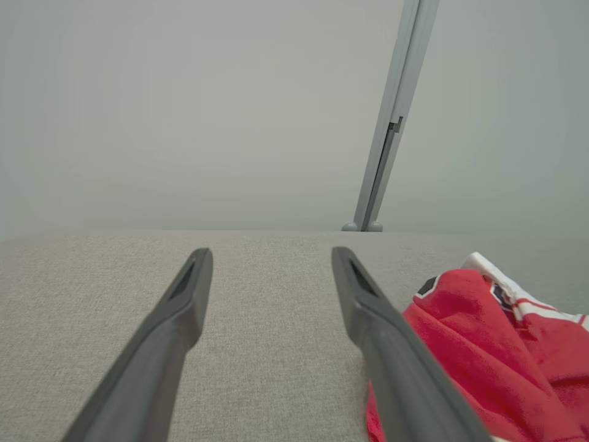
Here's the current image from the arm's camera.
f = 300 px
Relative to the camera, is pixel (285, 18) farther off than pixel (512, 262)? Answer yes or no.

Yes

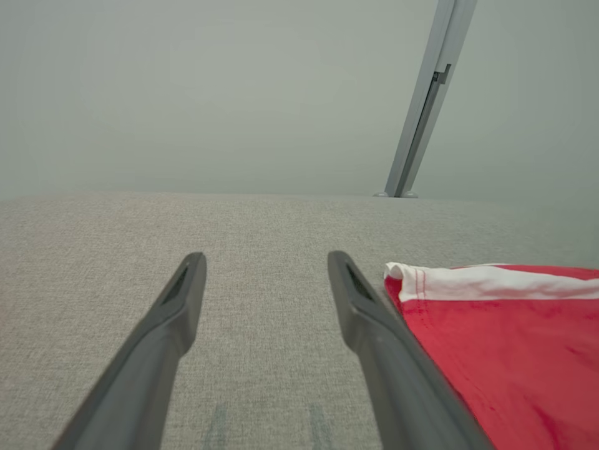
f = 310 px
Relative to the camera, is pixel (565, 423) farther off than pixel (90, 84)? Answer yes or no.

No

